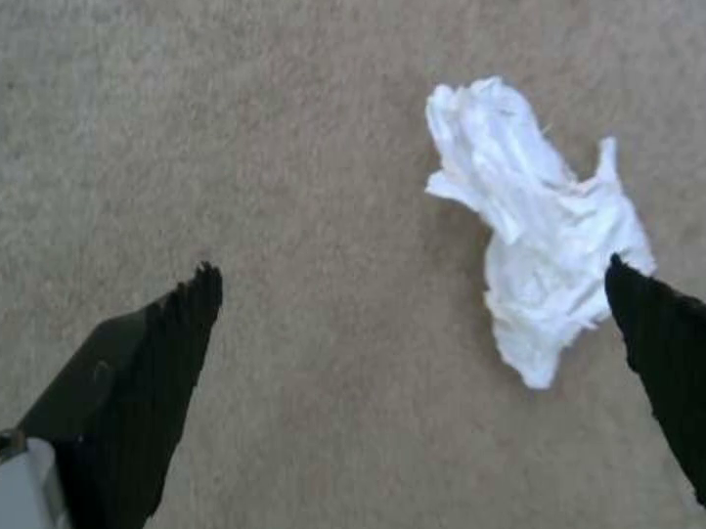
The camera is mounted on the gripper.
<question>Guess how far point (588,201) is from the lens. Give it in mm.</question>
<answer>The camera is 193mm from point (588,201).</answer>
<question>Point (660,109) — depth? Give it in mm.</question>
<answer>Estimated at 217mm.</answer>
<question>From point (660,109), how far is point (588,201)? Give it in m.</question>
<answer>I'd say 0.065m.</answer>
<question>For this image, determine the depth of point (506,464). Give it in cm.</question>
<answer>Around 18.2cm.</answer>
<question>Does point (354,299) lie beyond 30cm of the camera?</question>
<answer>no</answer>
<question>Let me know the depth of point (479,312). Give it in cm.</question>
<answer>I'd say 19.6cm.</answer>
